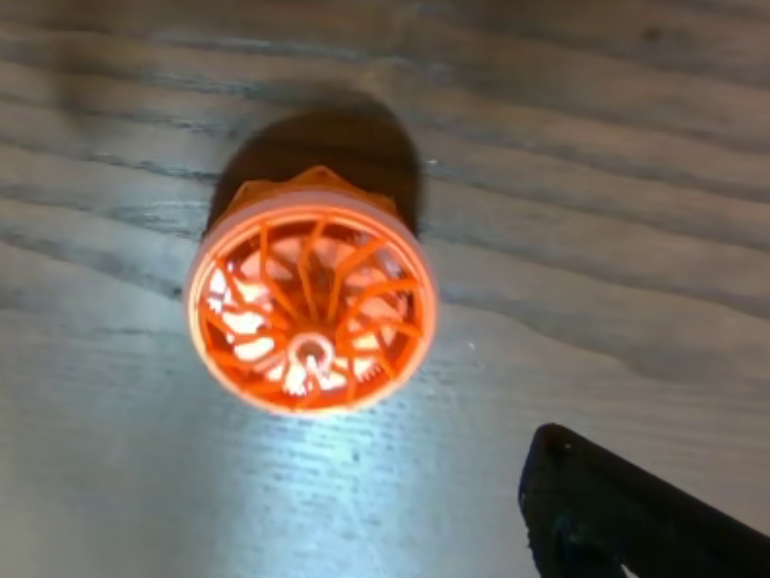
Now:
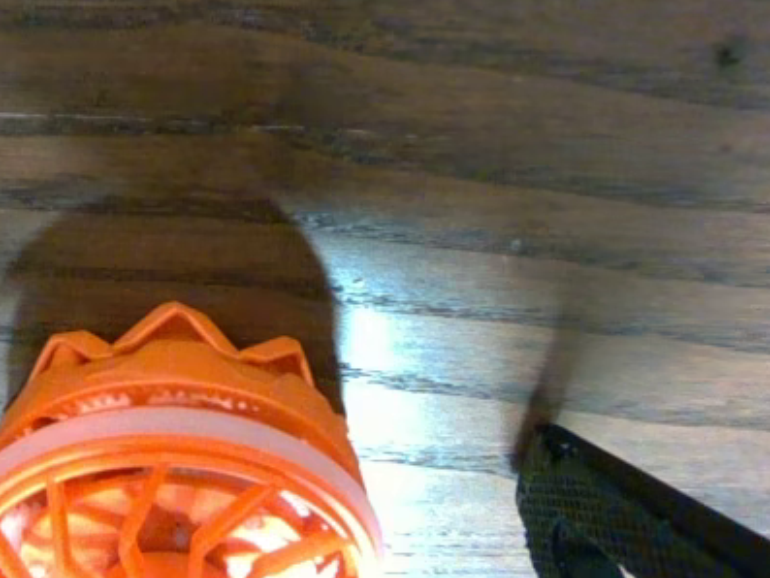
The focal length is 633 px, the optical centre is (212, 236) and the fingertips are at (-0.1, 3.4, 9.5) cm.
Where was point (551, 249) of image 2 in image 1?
[549, 148]
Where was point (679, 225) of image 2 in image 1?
[628, 140]
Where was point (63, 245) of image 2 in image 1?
[261, 123]
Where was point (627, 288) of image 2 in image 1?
[597, 179]
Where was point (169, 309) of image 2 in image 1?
[318, 167]
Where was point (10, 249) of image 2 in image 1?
[230, 123]
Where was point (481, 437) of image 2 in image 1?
[502, 285]
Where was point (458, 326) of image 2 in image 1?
[491, 197]
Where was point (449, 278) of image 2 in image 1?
[487, 163]
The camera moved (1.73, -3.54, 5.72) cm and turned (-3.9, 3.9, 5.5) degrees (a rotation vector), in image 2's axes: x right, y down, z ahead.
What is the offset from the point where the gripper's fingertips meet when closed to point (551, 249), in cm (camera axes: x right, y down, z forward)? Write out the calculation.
Match in image 1: (549, 148)
Lens distortion: small
With the camera's turn undone = (549, 148) rotated by (3.9, -3.9, -5.5) degrees = (488, 78)
Disparity in y = 78 - 249 = -171 px
Pixels from centre = 78 - 236 = -158 px
Depth = (focal length * move down - pixels from centre * move ahead) / disparity = (633 * (-3.54) - (-158) * 5.72) / (-171) = (-2240.82 - (-903.76)) / (-171) = -1337.06 / (-171) = 7.8 cm
Right of the camera = (x - centre x) * depth / focal length = (551 - 212) * 7.8 / 633 = 4.2 cm
Down from the camera = (y - centre y) * depth / focal length = (249 - 236) * 7.8 / 633 = 0.2 cm
Offset = (right, down, depth) - fingertips = (4.2, 0.2, 7.8) - (-0.1, 3.4, 9.5) = (4.3, -3.2, -1.7) cm
Would the fingertips close on that exact spot? no
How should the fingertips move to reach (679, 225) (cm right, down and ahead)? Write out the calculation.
Match in image 1: (628, 140)
Lens distortion: small
With the camera's turn undone = (628, 140) rotated by (3.9, -3.9, -5.5) degrees = (562, 64)
Disparity in y = 64 - 225 = -161 px
Pixels from centre = 64 - 236 = -172 px
Depth = (focal length * move down - pixels from centre * move ahead) / disparity = (633 * (-3.54) - (-172) * 5.72) / (-161) = (-2240.82 - (-983.84)) / (-161) = -1256.98 / (-161) = 7.8 cm
Right of the camera = (x - centre x) * depth / focal length = (679 - 212) * 7.8 / 633 = 5.8 cm
Down from the camera = (y - centre y) * depth / focal length = (225 - 236) * 7.8 / 633 = -0.1 cm
Offset = (right, down, depth) - fingertips = (5.8, -0.1, 7.8) - (-0.1, 3.4, 9.5) = (5.9, -3.5, -1.7) cm
Would the fingertips close on that exact spot? no
